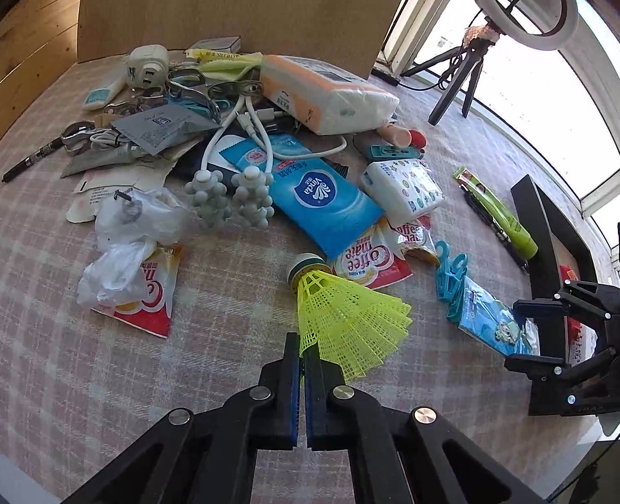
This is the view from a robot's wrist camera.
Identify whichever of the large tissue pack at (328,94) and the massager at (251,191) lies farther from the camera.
the large tissue pack
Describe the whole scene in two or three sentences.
A black gripper reaches over a table with a checked cloth, with its tips next to a yellow shuttlecock. Around it are tissue packs, red coffee packets, a crumpled plastic bag, a knobby grey item with white handles, and a pile of assorted small items. A black open box sits on the right, and a tripod stands near the bright window at the back.
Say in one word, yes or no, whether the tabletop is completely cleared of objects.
No
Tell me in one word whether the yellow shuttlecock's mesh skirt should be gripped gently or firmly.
Gently
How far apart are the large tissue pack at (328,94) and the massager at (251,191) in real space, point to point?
~0.097 m
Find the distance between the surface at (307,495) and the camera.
~0.111 m
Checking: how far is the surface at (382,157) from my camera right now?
~0.229 m
